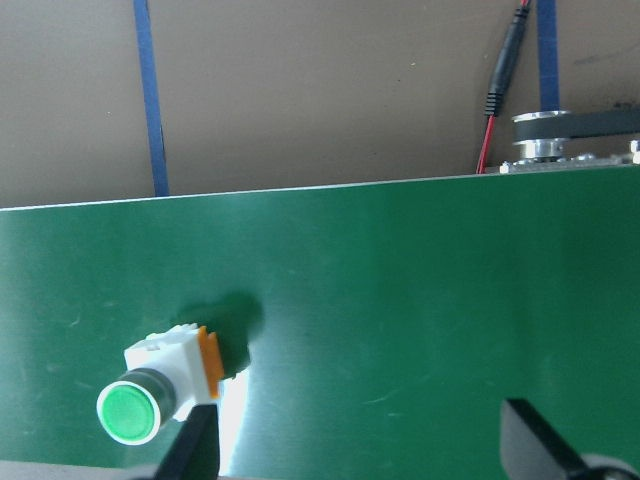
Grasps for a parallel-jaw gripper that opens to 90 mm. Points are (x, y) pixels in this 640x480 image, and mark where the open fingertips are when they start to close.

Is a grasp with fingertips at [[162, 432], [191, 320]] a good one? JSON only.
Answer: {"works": true}

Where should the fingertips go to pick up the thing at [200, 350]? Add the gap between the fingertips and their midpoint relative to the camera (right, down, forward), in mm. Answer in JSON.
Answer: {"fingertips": [[130, 320], [210, 425]], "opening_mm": 66, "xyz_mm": [-76, 66, 229]}

